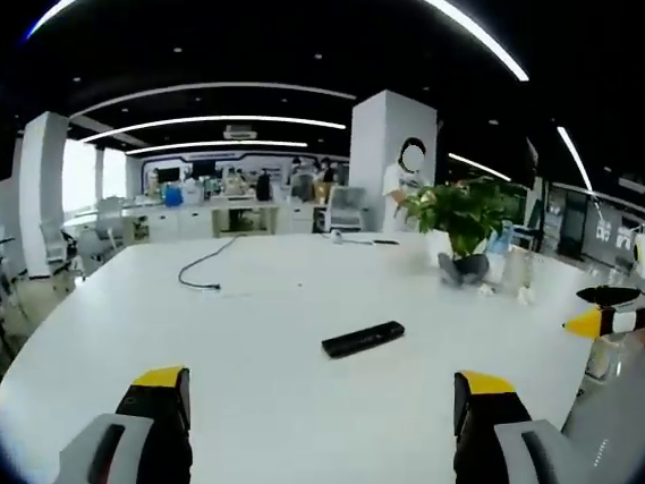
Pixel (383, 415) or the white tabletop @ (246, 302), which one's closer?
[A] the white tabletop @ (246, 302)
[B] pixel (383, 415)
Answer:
B
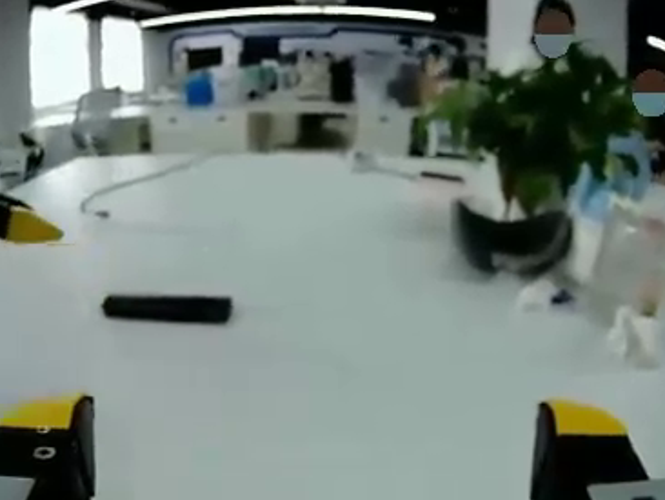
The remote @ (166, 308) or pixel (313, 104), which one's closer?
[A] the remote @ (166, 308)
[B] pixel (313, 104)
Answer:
A
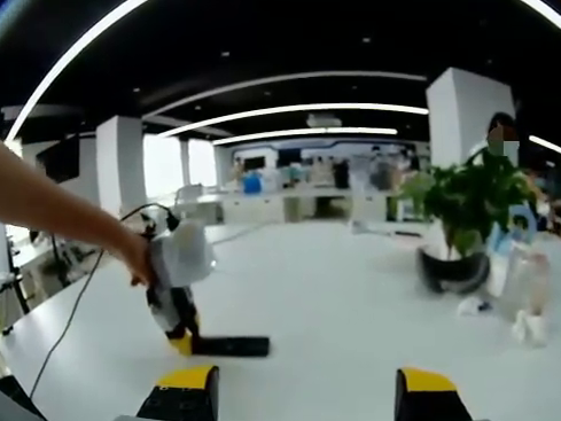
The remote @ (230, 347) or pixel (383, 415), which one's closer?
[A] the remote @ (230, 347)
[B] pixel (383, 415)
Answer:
B
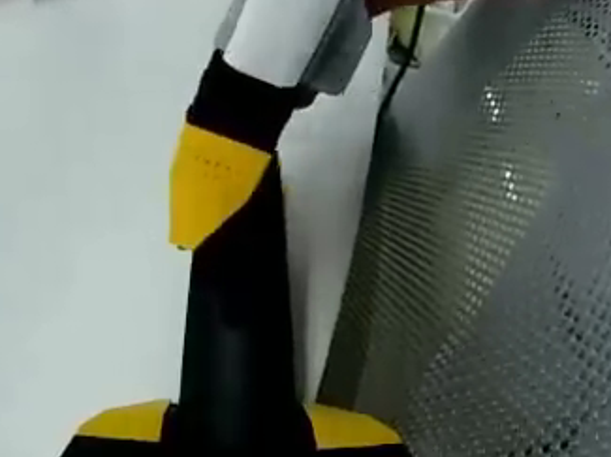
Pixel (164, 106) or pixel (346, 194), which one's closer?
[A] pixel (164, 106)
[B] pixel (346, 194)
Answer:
B
